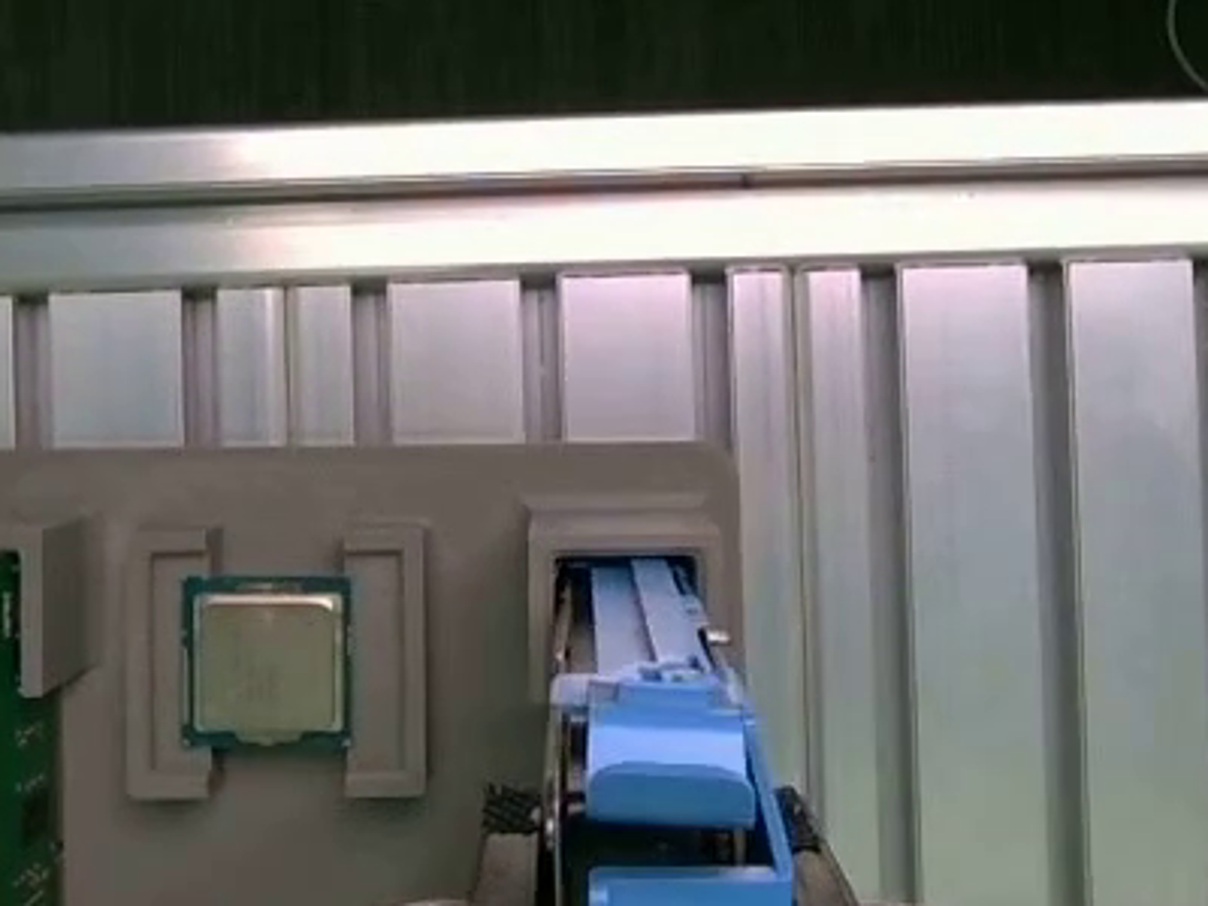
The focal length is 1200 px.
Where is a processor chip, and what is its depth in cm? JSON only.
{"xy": [267, 665], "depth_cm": 25.7}
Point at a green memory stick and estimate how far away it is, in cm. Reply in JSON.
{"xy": [4, 798], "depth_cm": 24.7}
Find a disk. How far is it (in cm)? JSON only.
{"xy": [674, 856], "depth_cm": 12.7}
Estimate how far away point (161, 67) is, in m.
1.087
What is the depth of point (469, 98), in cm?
109.2
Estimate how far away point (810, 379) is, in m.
0.280
